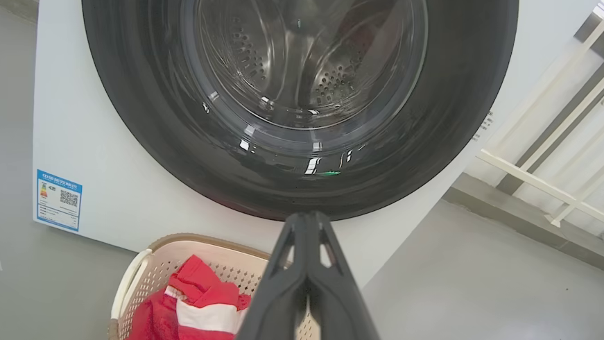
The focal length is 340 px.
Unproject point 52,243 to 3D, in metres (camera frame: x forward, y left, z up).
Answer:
(0.550, 0.401, -0.118)

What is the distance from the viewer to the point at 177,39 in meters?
0.39

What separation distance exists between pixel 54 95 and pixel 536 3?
60.0 cm

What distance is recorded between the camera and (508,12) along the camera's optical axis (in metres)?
0.33

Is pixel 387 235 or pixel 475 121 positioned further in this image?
pixel 387 235

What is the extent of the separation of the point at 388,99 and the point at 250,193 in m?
0.22

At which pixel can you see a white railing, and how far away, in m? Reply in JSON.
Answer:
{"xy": [602, 130], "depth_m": 1.115}

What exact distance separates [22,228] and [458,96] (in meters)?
0.68

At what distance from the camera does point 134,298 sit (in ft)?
1.42

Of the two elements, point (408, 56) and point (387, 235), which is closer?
point (408, 56)

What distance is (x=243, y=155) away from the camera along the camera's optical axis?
452 mm

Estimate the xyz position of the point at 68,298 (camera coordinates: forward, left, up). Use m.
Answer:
(0.492, 0.336, -0.186)

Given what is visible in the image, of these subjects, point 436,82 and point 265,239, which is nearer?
point 436,82

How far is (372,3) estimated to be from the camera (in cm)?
37.2

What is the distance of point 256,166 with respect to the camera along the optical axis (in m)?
0.46

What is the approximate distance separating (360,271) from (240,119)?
1.098 ft

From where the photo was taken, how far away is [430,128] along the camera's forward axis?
1.340 feet

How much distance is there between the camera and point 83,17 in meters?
0.36
